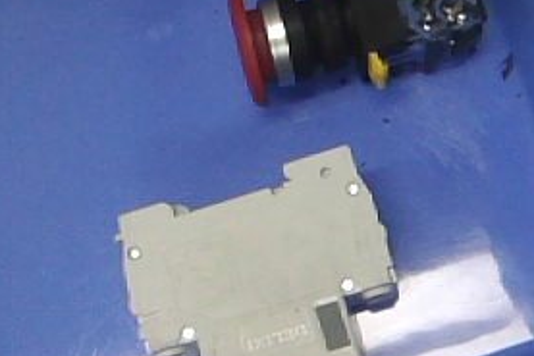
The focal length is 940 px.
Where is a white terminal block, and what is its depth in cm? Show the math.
Location: (247, 285)
Edges: (141, 329), (388, 252)
Apparent span = √((388 - 141)² + (329 - 252)²) = 259 px
Physical span ≈ 7.5 cm
Depth = focal length · physical span / apparent span = 940 · 7.5 / 259 = 27.2 cm
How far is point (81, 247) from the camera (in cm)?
32.2
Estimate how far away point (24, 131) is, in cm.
33.2
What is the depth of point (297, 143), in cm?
31.7
